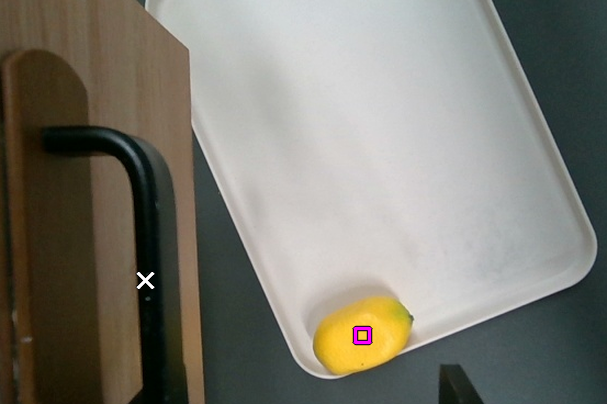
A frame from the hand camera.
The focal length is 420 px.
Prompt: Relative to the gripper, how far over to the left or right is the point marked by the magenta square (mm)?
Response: Right: 29 mm.

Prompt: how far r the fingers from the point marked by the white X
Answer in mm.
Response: Approximately 73 mm.

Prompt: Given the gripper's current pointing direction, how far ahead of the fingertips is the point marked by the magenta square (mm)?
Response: Approximately 166 mm.

